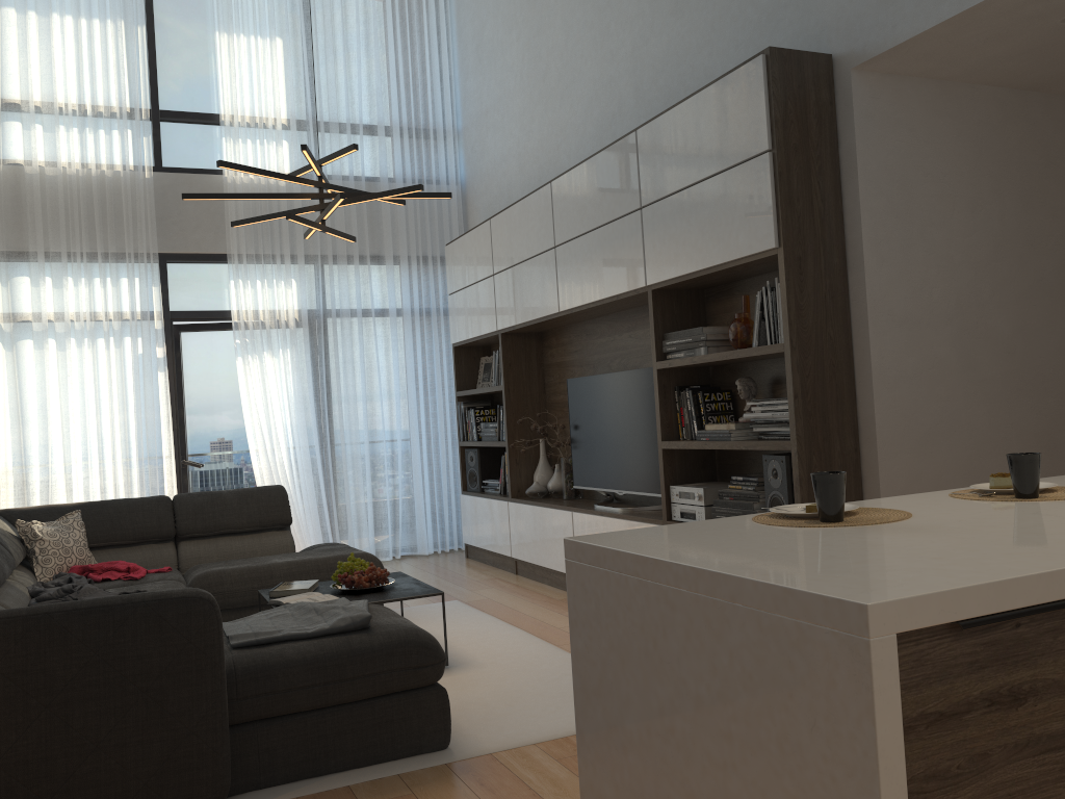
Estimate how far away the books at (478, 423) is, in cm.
718.7
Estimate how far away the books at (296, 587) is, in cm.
428.5
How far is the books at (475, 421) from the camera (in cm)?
727.1
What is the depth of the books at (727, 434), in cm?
422.9
